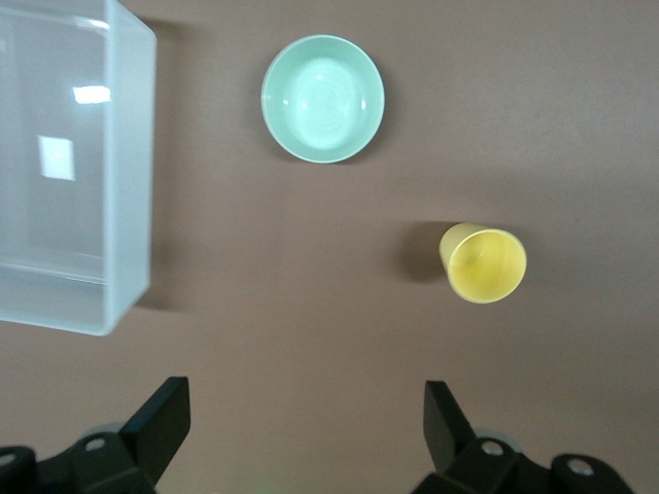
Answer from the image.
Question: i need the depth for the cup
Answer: Looks like 18.0 inches.

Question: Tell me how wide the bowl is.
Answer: Probably around 4.9 inches.

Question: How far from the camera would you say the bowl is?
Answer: I'd estimate 17.0 inches.

